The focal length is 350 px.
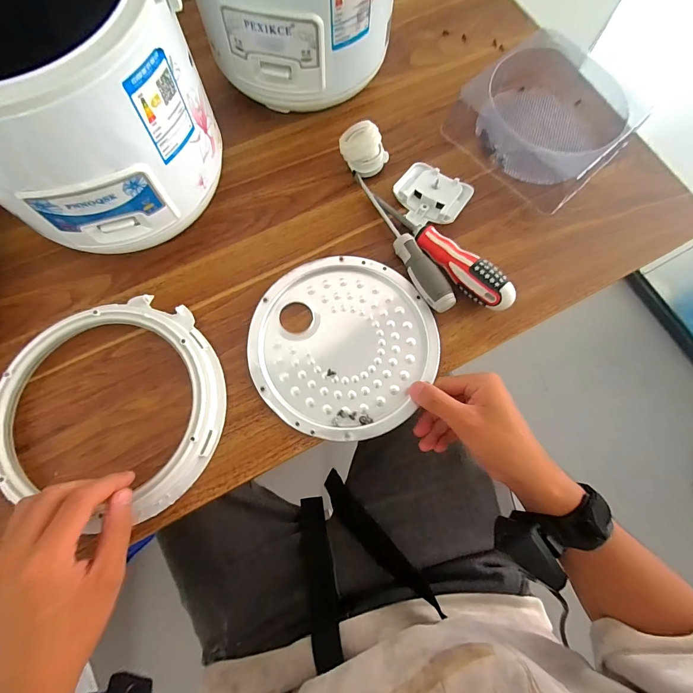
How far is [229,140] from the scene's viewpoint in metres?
0.411

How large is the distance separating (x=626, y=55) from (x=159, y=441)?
175.3 cm

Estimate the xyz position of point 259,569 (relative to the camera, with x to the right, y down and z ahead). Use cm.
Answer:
(-10.9, 28.0, 44.1)

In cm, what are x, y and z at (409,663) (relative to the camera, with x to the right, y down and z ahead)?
(5.2, 26.3, 29.1)

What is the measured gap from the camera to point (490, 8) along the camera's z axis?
0.492 m

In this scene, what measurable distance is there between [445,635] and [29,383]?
43.7 cm

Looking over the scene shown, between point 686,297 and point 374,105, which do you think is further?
point 686,297

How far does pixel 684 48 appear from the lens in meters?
1.046

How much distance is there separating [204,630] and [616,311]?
57.41 inches

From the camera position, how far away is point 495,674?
255 millimetres

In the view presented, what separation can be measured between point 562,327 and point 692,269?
39.7 cm

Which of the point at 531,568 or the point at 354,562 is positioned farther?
the point at 354,562

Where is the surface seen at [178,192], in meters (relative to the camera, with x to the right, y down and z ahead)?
(-0.151, -0.138, 0.315)

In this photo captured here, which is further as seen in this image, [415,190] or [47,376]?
[415,190]

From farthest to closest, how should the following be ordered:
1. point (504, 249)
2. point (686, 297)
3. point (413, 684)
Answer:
point (686, 297)
point (504, 249)
point (413, 684)

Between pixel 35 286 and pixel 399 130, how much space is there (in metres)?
0.428

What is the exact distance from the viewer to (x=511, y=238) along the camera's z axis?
15.20 inches

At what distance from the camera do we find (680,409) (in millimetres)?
1100

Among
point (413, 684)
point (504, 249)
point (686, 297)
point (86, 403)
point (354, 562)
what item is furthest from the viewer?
point (686, 297)

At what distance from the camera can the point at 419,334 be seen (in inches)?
13.72

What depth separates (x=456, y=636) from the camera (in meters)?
0.301

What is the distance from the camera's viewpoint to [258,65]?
1.175 ft

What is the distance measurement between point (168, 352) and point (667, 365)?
56.88 inches
